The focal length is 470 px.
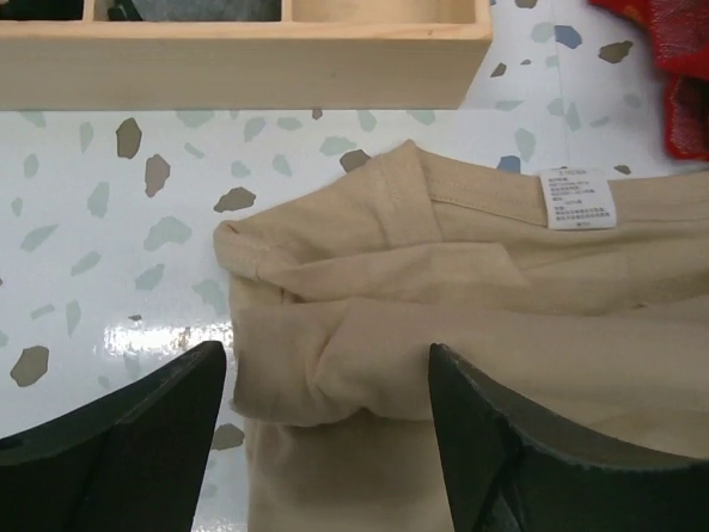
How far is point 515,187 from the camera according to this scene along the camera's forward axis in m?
0.222

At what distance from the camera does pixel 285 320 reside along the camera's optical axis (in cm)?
16.0

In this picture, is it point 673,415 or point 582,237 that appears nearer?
point 673,415

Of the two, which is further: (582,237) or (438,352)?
(582,237)

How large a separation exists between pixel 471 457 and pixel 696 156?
0.207 metres

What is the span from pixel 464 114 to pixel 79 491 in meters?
0.219

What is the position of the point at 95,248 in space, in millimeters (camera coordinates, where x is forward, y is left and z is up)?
(212, 119, 8)

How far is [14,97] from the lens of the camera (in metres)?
0.211

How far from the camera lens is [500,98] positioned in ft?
0.767

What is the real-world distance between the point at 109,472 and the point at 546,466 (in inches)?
2.66

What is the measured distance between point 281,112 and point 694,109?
0.194 m

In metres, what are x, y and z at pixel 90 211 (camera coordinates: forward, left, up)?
(0.215, 0.123, 0.026)

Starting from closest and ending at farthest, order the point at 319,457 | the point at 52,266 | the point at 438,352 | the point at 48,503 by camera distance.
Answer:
the point at 48,503
the point at 438,352
the point at 319,457
the point at 52,266

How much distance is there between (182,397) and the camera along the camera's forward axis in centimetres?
10.8

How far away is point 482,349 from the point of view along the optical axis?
14.6 centimetres

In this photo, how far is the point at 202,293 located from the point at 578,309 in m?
0.171

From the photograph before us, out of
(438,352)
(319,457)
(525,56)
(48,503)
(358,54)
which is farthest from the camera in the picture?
(525,56)

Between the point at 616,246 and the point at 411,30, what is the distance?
5.33 inches

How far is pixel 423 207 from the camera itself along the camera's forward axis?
20.6 centimetres

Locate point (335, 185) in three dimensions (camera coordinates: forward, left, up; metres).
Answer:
(0.212, 0.009, 0.036)

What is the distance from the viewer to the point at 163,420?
0.096m

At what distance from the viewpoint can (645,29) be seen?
244 millimetres

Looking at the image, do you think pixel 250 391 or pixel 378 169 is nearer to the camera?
pixel 250 391
